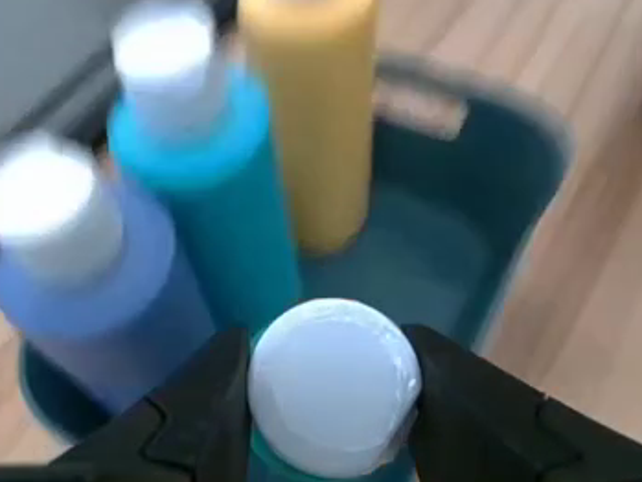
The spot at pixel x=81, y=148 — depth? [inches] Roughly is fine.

14 inches

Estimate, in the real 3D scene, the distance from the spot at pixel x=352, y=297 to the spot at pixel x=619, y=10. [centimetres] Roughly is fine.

27 centimetres

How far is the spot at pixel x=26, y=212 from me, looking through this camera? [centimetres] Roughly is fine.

13 centimetres

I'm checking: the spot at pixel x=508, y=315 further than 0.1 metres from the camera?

Yes

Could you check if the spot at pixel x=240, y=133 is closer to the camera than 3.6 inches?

No

